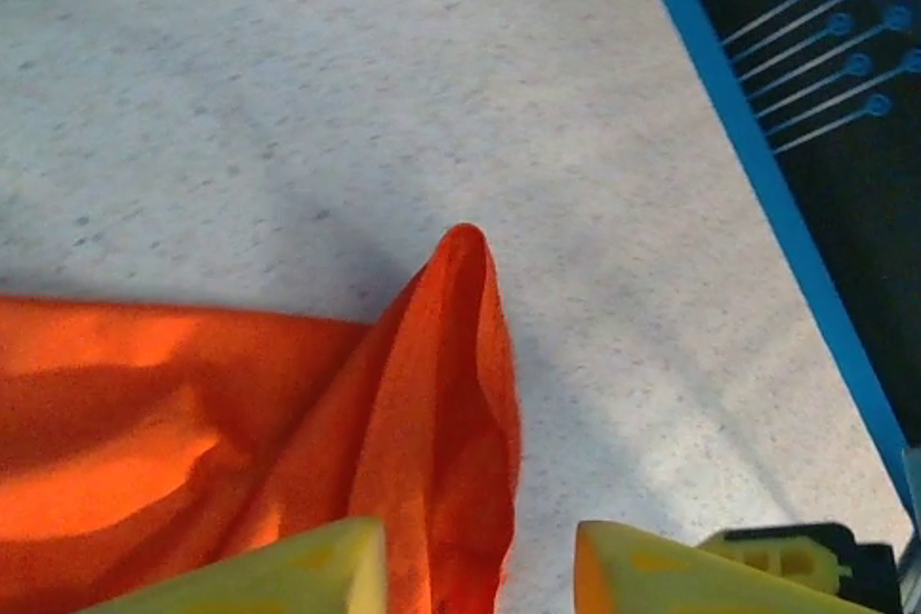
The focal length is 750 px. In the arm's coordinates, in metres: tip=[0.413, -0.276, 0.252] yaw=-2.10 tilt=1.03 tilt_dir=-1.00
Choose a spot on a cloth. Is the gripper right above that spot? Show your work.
Cloth: pixel (63, 454)
Where the gripper would land: (99, 580)
Error right in the picture ≈ -0.021 m
Error up in the picture ≈ 0.040 m
Picture right, in the arm's axes = (cos(yaw), sin(yaw)) = (cos(-2.10), sin(-2.10)) = (-0.505, -0.863)
Picture up, in the arm's axes = (-sin(yaw), cos(yaw)) = (0.863, -0.505)
Move = error right × picture right + error up × picture up = -0.021 × (-0.505, -0.863) + 0.040 × (0.863, -0.505) = (0.045, -0.002) m
Goal = tip + move = (0.413, -0.276) + (0.045, -0.002) = (0.458, -0.278) m
Distance to move = √(0.045² + (-0.002)²) = 0.045 m
Lined up (within 0.02 m)? 0.045 ≥ 0.02, so no
